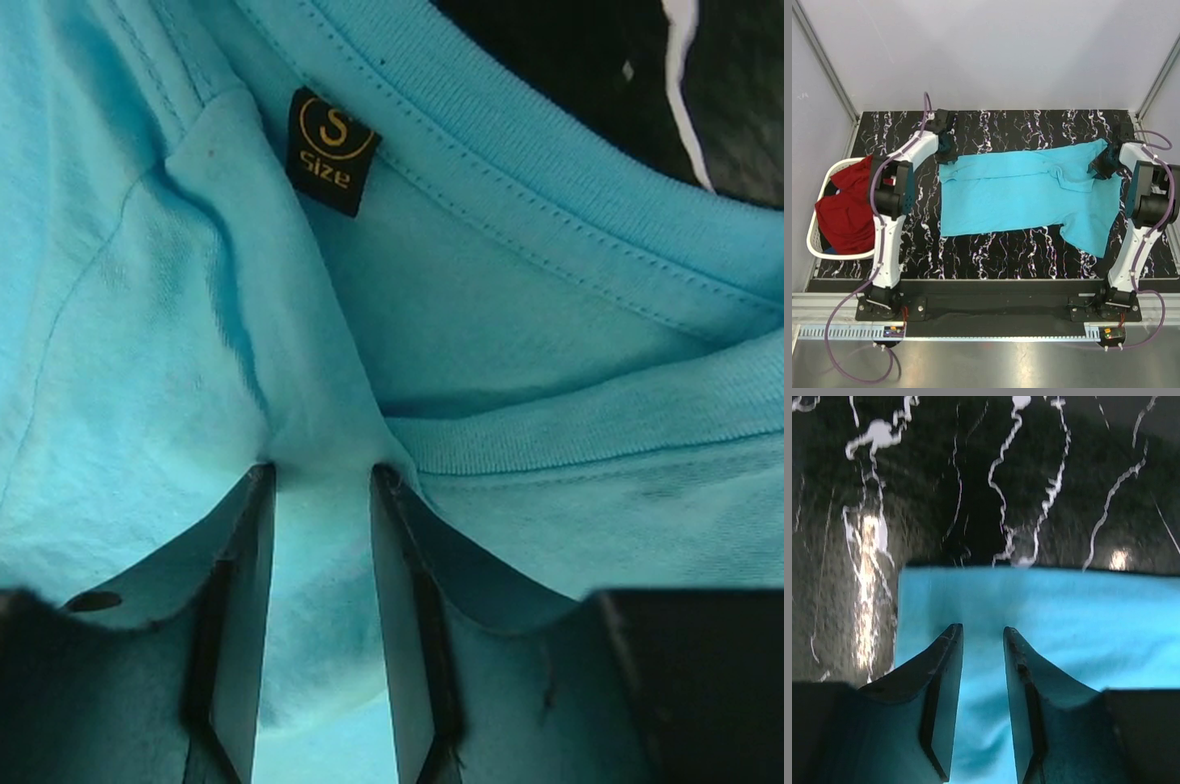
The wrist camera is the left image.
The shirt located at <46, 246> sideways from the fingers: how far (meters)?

Left by 0.064 m

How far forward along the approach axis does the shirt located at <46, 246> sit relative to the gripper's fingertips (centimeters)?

4.2 cm

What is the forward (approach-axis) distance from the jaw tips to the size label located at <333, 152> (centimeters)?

2.8 cm

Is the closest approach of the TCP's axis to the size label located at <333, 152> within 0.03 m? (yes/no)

No

